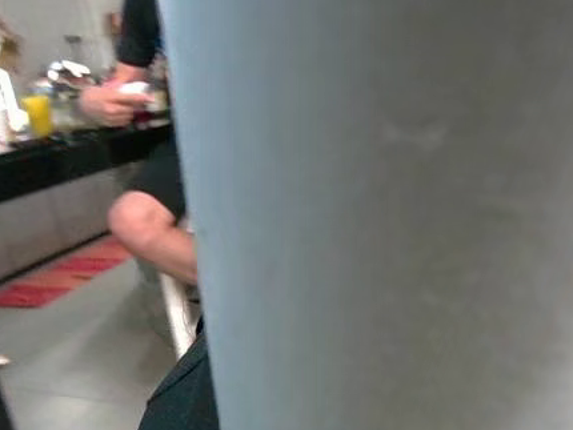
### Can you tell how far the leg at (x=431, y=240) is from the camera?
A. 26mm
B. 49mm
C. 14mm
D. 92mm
B.

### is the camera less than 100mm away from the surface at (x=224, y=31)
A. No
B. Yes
B.

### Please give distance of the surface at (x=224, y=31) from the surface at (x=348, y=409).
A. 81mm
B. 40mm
B.

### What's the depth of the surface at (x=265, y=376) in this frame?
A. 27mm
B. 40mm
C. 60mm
C.

